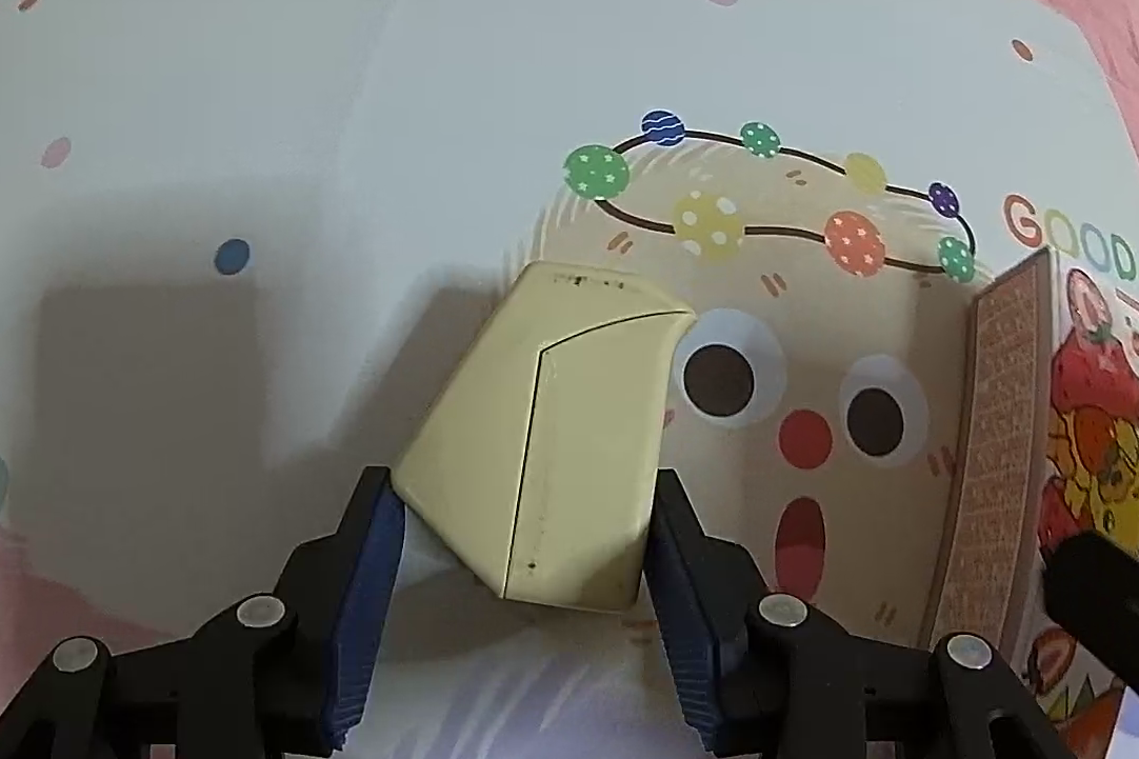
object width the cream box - 4.3 centimeters
